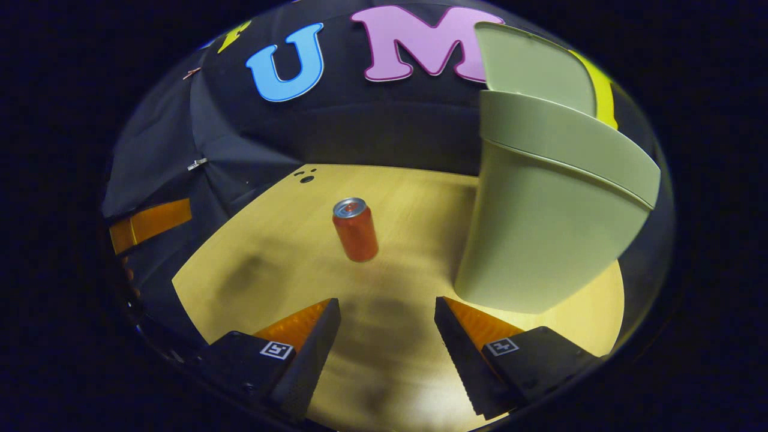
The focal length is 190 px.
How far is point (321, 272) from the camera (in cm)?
32.7
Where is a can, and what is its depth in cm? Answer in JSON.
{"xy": [355, 229], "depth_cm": 28.6}
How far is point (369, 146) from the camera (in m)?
0.56
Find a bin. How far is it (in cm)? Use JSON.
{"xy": [540, 227], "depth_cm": 11.8}
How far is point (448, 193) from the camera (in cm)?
46.8
